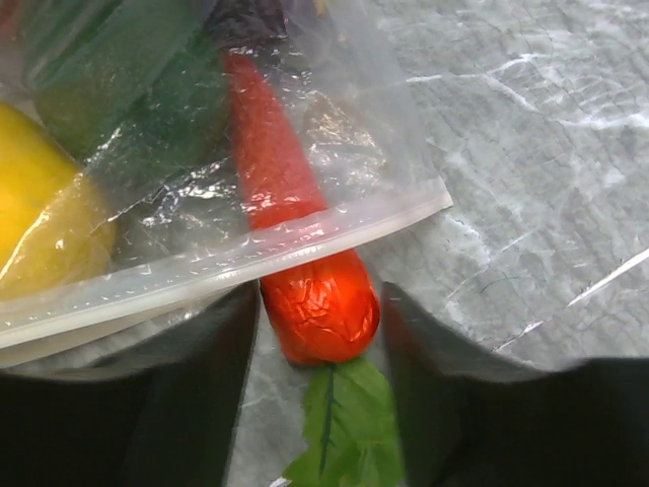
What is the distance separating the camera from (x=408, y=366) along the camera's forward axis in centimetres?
8.7

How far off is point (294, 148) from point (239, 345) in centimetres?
8.7

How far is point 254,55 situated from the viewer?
18.3 cm

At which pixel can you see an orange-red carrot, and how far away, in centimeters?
[322, 315], 13.1 centimeters

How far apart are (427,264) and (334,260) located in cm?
5.5

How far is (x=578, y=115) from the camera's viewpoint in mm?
189

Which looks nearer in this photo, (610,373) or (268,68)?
(610,373)

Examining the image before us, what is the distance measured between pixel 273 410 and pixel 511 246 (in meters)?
0.127

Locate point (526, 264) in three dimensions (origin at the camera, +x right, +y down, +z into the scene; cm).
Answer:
(8.8, 1.0, 17.9)

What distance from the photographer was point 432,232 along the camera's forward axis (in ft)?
0.587

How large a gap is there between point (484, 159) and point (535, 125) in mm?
31

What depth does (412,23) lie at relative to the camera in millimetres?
193

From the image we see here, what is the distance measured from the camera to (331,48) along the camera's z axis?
7.46 inches

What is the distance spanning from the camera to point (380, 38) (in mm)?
191

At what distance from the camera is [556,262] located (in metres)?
0.179

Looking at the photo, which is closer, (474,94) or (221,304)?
(221,304)

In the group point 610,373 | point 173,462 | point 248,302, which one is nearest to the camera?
point 610,373

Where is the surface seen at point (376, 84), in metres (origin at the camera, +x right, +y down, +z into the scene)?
(0.021, -0.074, 0.188)
